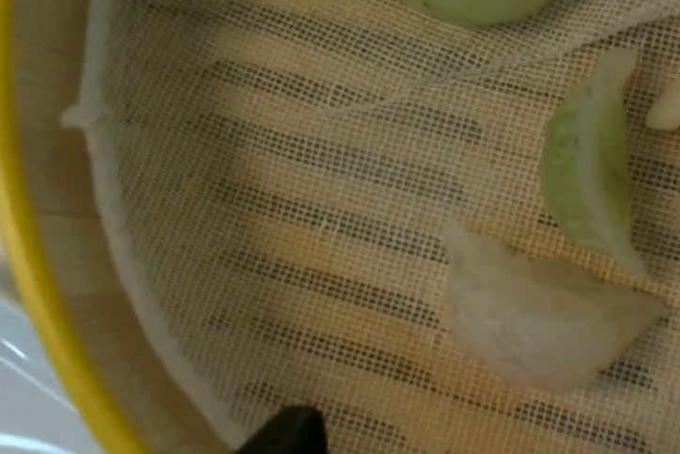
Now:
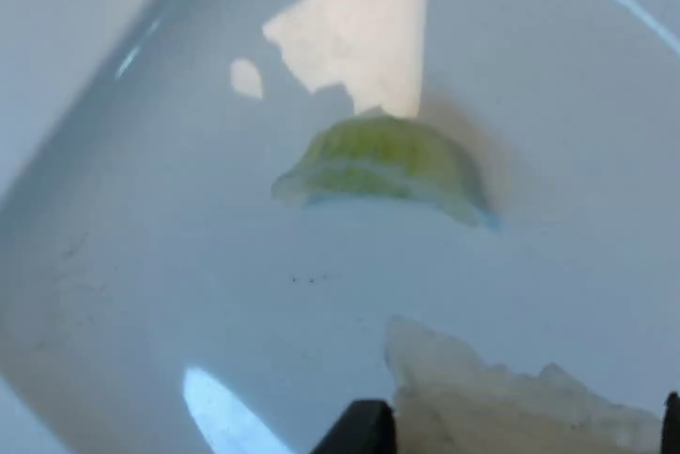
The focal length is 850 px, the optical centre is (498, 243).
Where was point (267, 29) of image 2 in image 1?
out of view
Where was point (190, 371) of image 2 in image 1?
out of view
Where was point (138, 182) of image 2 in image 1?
out of view
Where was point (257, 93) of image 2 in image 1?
out of view
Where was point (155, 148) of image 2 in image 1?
out of view
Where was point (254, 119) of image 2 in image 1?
out of view
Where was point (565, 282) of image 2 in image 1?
out of view
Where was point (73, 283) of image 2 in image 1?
out of view
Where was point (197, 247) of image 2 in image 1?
out of view
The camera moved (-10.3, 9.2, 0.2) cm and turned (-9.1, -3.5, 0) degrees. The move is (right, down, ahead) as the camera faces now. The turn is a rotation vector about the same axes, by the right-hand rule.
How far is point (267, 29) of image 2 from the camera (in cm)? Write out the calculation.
Same point in image 1: out of view, so can't triangulate
Estimated depth: about 26.0 cm
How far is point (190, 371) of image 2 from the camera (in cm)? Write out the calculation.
Same point in image 1: out of view, so can't triangulate
Estimated depth: about 27.2 cm
